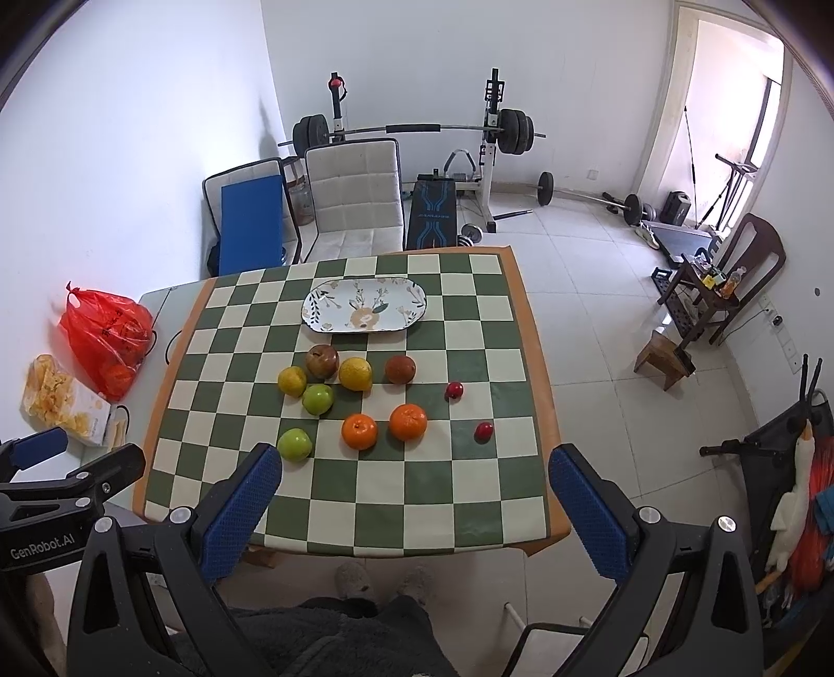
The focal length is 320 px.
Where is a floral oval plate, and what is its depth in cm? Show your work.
Location: (366, 304)
Edges: (302, 307), (426, 302)
Size in pixels = sqrt((426 - 302)**2 + (307 - 302)**2) = 124 px
Real size ~ 28.1 cm
Distance = focal length * real size / size in pixels = 320 * 28.1 / 124 = 72.5 cm
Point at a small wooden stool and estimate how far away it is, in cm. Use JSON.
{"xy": [658, 351], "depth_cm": 126.5}
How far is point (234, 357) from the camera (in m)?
0.657
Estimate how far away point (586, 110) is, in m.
1.695
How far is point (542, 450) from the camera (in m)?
0.526
